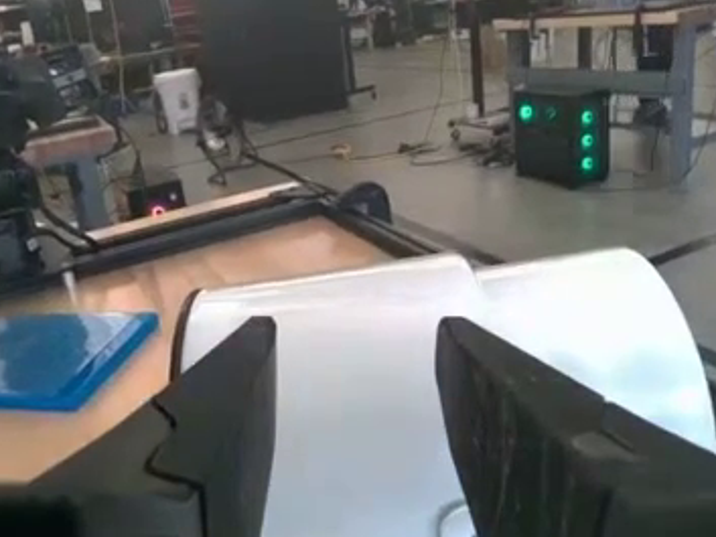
distance from camera to the point at (514, 134) (meters)? Roughly is fine.
3.6 metres
distance from camera to the point at (660, 67) (meters)? Roughly is fine.
3.3 metres
distance from camera to the point at (666, 100) (meters)? Roughly is fine.
3.3 metres
distance from camera to the point at (554, 238) (meters)? Roughly is fine.
2.8 metres
distance from camera to the point at (706, 272) (meters)? Roughly is fine.
2.4 metres
distance from camera to the point at (396, 278) (meters)? Roughly is fine.
0.2 metres
